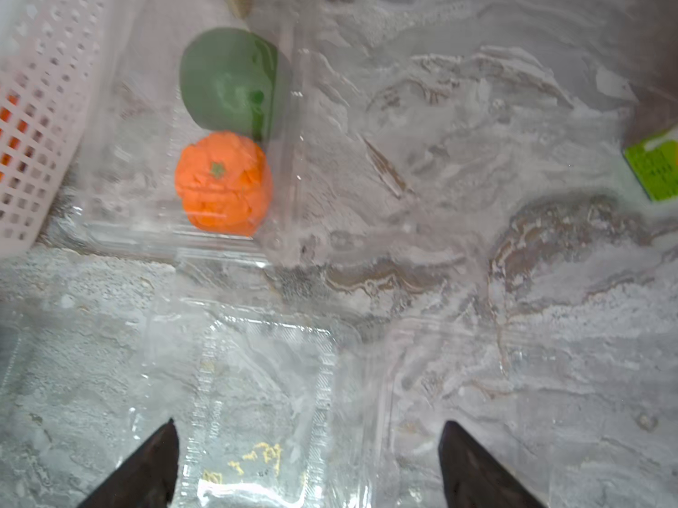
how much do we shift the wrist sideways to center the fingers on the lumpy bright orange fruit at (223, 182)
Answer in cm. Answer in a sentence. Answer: Seen from the wrist camera, the lumpy bright orange fruit at (223, 182) is offset from the fingertips by 5.2 centimeters left.
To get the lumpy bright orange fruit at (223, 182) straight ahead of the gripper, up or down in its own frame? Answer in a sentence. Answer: For pointing at the lumpy bright orange fruit at (223, 182), the required vertical shift in the end effector's frame is up.
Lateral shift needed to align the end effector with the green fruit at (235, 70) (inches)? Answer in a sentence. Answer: Compared with the fingertips, the green fruit at (235, 70) sits off to the side by 1.7 inches left.
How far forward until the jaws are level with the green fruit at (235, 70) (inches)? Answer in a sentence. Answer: For the fingertips to be even with the green fruit at (235, 70), the arm must advance 6.1 inches.
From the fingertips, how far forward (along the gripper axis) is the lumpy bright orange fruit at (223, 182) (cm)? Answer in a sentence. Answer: The fingertips would come level with the lumpy bright orange fruit at (223, 182) after a forward move of 13.0 centimeters.
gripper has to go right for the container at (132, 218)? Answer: No
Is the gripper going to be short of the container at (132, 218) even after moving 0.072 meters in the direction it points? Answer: Yes
